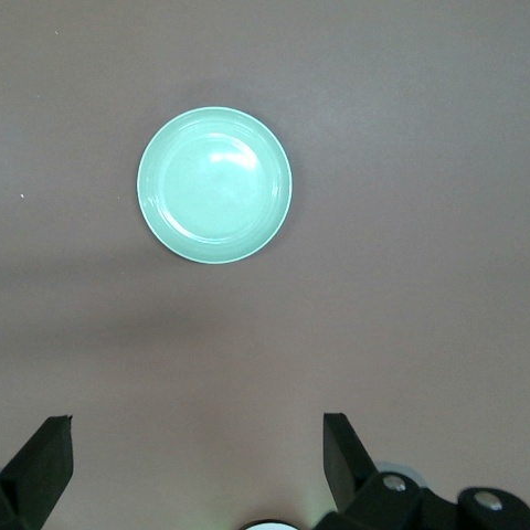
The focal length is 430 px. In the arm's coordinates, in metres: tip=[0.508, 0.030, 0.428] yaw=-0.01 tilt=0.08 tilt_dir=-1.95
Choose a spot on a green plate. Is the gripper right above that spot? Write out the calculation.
Green plate: pixel (214, 184)
Going straight down, the gripper lands at: (223, 253)
Error right in the image ≈ -0.010 m
Error up in the image ≈ 0.090 m
Image right, in the arm's axes = (cos(yaw), sin(yaw)) = (cos(-0.01), sin(-0.01)) = (1.000, -0.010)
Image up, in the arm's axes = (-sin(yaw), cos(yaw)) = (0.010, 1.000)
Move = error right × image right + error up × image up = -0.010 × (1.000, -0.010) + 0.090 × (0.010, 1.000) = (-0.009, 0.090) m
Target = tip + move = (0.508, 0.030) + (-0.009, 0.090) = (0.499, 0.120) m
Length of the move = √((-0.009)² + 0.090²) = 0.090 m
Lined up (within 0.02 m)? 0.090 ≥ 0.02, so no
